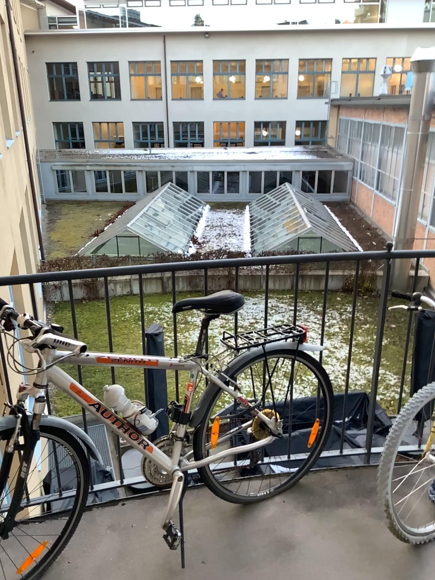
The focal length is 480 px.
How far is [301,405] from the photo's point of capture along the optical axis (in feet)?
7.01

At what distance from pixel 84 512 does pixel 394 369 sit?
147 centimetres

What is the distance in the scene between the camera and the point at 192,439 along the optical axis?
1871 mm

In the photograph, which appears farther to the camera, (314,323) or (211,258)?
(314,323)

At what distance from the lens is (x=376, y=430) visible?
2.25 meters

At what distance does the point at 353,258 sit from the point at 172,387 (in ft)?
2.92

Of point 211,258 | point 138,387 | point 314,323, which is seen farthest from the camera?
point 314,323

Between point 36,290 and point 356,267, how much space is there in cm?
124

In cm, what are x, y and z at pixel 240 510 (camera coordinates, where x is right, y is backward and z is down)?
(10, -198, 93)

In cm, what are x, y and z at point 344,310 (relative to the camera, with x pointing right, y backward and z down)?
(54, -205, 11)

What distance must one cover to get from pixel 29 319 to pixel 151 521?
1.00 meters

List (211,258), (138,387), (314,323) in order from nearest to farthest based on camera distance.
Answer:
(138,387) → (211,258) → (314,323)

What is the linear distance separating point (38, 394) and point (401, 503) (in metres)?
1.51

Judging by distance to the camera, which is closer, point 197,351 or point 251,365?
point 197,351

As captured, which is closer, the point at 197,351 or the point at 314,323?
the point at 197,351

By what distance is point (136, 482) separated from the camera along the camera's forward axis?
2.06m

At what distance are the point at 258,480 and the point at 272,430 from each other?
25 centimetres

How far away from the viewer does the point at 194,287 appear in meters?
1.87

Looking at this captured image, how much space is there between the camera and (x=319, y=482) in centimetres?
212

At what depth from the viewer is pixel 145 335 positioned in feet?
5.58

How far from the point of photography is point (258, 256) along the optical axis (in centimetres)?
191

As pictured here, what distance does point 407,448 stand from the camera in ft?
5.67

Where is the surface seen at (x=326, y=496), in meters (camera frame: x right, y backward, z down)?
(0.47, -2.05, 0.91)
